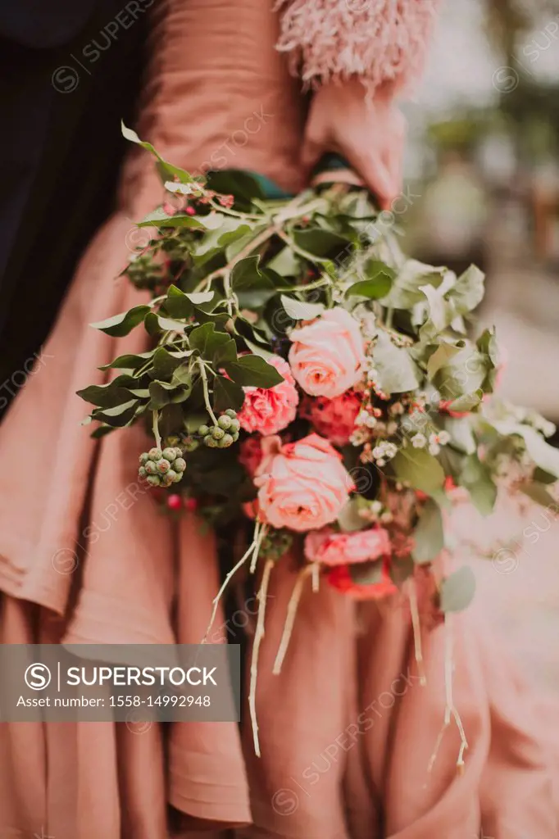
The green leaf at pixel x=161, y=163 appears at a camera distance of 0.568 meters.
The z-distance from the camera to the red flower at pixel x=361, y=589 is 0.609 meters.
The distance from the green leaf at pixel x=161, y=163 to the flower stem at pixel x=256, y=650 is 0.308 meters.
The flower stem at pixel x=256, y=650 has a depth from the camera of 0.590 meters.
